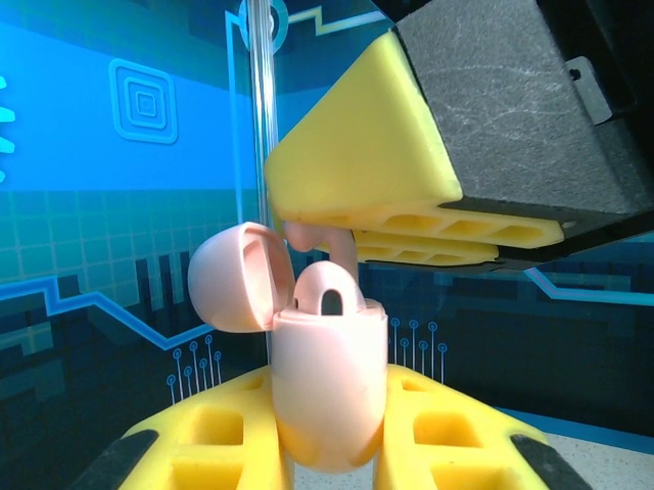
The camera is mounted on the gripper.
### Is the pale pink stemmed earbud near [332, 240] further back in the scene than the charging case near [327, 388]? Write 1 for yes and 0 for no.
1

